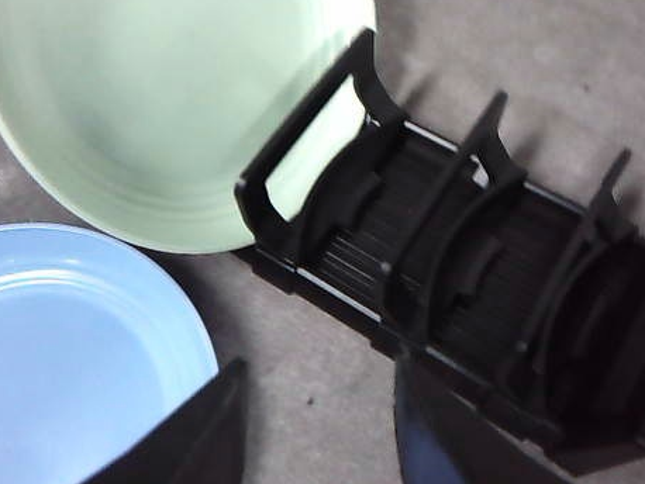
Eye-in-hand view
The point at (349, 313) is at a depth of 303 millimetres.
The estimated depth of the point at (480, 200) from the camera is 307 millimetres.
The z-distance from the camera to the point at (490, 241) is 316 millimetres.
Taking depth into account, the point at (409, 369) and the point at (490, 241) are 215 millimetres apart.
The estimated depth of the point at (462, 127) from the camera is 361 millimetres.
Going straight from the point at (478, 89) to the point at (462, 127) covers 29 millimetres.
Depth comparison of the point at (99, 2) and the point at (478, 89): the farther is the point at (478, 89).
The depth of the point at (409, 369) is 113 millimetres.
